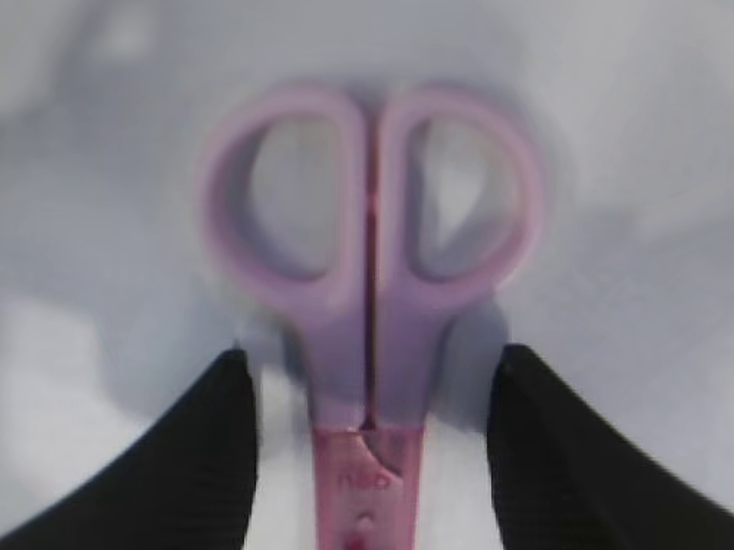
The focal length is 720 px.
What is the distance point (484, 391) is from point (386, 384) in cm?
1.7

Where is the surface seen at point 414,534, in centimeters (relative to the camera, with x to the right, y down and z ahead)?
(0.8, 4.5, 13.0)

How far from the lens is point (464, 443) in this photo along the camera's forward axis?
0.126m

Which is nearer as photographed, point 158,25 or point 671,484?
point 671,484

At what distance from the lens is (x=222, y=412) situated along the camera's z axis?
3.83 inches

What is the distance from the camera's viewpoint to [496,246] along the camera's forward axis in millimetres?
115

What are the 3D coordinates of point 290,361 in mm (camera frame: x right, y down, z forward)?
(-13, 14, 120)

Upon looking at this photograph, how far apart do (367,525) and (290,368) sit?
2.9 centimetres

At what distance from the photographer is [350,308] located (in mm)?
115

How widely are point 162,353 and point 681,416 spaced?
87mm

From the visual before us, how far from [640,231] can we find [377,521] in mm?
64

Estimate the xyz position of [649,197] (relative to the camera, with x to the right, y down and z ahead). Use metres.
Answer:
(0.044, -0.012, 0.112)

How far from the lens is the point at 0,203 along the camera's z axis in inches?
4.40

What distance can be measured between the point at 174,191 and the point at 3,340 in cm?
3.8

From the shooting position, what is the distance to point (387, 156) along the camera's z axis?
109 millimetres

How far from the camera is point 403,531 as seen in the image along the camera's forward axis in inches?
4.98

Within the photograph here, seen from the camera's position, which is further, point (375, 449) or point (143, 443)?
point (375, 449)

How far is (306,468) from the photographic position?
0.127m

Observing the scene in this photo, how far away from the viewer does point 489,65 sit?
4.15 inches

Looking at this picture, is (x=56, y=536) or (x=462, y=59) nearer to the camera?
(x=56, y=536)

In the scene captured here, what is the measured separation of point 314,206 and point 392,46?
2.7 cm
